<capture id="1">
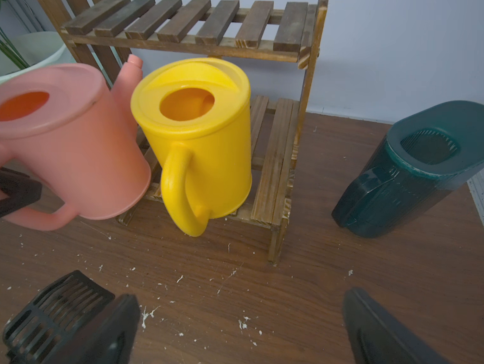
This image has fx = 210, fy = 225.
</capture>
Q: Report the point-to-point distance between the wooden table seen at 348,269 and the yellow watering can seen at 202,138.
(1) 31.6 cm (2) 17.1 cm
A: (1)
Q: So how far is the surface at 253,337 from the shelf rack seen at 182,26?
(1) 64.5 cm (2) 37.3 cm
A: (2)
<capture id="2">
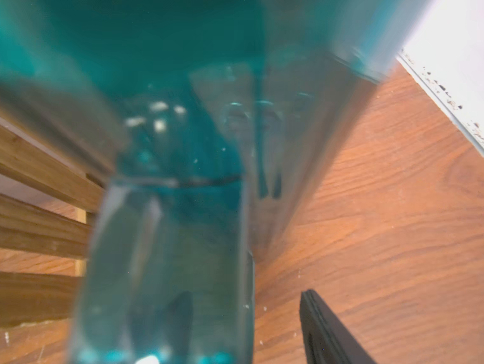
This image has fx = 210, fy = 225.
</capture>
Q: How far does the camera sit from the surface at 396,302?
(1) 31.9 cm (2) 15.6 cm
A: (2)
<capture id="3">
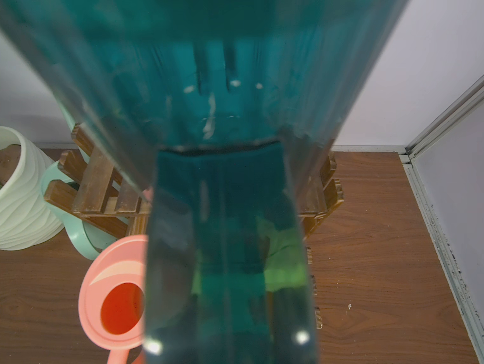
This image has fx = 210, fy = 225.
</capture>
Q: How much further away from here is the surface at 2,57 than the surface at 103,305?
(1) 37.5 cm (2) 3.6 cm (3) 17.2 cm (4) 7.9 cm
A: (3)
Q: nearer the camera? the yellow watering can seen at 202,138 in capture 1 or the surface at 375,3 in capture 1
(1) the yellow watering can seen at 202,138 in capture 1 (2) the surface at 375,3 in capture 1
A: (1)
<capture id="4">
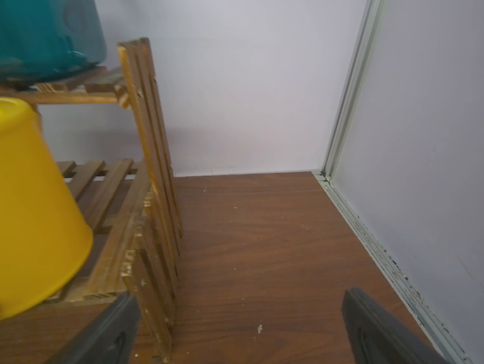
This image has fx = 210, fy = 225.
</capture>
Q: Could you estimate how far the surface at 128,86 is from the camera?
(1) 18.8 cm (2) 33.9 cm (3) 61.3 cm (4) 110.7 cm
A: (1)
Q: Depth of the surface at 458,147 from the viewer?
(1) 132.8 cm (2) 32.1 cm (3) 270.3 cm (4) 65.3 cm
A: (2)
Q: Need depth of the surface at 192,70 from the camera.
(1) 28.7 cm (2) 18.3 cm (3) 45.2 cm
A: (3)
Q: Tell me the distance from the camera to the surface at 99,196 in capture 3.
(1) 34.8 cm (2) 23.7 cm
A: (2)
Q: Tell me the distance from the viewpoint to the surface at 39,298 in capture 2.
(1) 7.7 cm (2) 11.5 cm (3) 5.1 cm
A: (2)
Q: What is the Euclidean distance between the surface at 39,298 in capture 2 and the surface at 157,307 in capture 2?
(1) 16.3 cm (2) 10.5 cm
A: (2)
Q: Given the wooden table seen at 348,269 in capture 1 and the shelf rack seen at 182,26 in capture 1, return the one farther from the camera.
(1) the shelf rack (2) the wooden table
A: (2)
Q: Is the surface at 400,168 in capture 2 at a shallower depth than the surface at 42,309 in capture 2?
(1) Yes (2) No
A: (2)
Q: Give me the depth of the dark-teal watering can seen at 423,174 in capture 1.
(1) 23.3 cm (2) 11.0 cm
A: (1)
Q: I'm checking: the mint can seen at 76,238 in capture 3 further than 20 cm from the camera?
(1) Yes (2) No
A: (1)
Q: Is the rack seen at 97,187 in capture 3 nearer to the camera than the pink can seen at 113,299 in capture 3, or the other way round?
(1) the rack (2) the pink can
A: (2)
